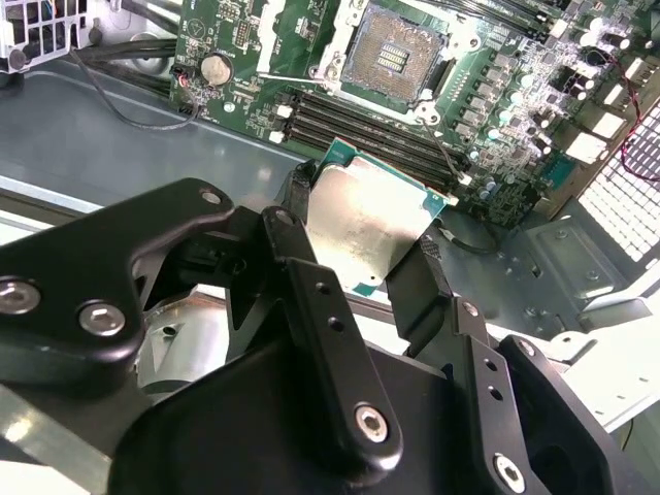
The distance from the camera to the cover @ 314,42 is 0.278 m.
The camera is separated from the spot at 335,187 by 0.143 m.
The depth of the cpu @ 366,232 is 0.152 m.
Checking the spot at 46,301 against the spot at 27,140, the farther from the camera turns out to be the spot at 27,140.
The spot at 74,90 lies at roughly 0.281 m from the camera.
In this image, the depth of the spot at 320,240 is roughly 0.151 m.
